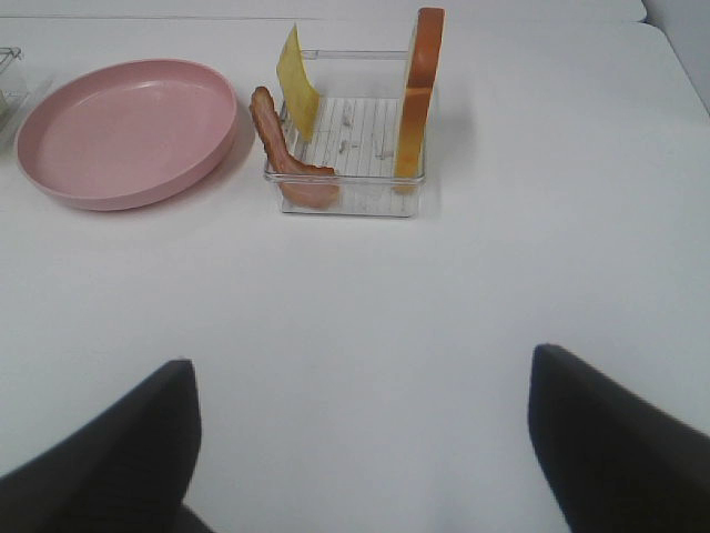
the spot at pixel column 656, row 150 z distance from camera: 20.5in
range delta the spot at pixel column 594, row 297 minus the spot at pixel column 551, row 469: 12.1in
the spot at pixel column 551, row 469 / the spot at pixel column 661, row 56 distance: 25.4in
est. distance the spot at pixel column 656, row 150 to the spot at pixel column 448, row 222: 8.5in
farther from camera (the spot at pixel column 448, row 222 vs the spot at pixel column 661, row 56): The spot at pixel column 661, row 56
